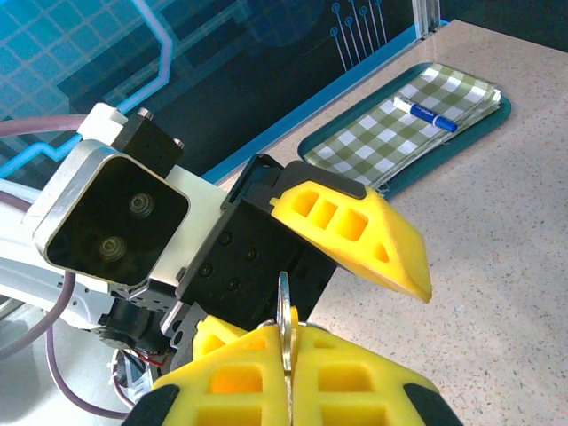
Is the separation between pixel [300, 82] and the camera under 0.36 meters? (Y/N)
N.

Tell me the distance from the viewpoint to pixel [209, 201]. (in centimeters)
16.5 centimeters from the camera.

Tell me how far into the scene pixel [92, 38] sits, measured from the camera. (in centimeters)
Close to 53.5 centimeters.

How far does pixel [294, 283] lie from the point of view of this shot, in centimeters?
The depth is 17.2 centimeters.

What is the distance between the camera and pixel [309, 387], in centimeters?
It's 6.3 centimeters away.

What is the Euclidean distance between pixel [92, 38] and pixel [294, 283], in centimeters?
~56.6 centimeters

